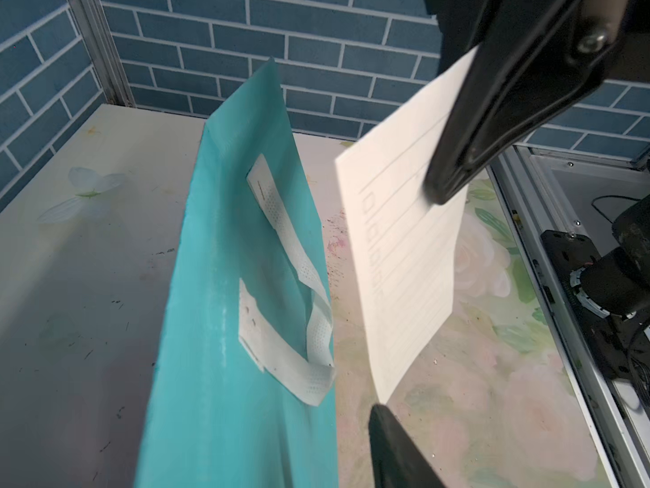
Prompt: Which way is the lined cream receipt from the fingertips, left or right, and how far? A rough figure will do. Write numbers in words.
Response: Thirty-four millimetres to the right.

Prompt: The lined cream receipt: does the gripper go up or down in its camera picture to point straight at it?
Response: Up.

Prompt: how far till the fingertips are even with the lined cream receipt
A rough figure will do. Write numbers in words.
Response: Thirty millimetres.

